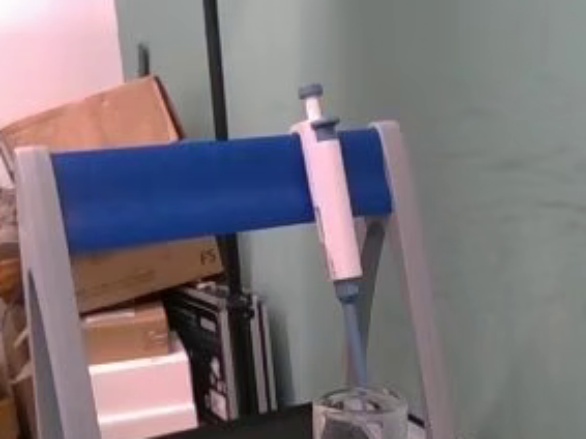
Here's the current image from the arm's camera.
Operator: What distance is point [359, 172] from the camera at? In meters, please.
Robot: Depth: 0.651 meters.
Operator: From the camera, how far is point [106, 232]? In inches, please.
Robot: I'd estimate 22.0 inches.
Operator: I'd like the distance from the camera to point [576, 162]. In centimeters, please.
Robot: It's about 91.0 centimeters away.
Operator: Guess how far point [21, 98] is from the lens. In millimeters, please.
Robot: Depth: 2577 millimeters.
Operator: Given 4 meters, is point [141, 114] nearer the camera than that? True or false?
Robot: true
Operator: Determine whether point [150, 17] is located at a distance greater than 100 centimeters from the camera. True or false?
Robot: true
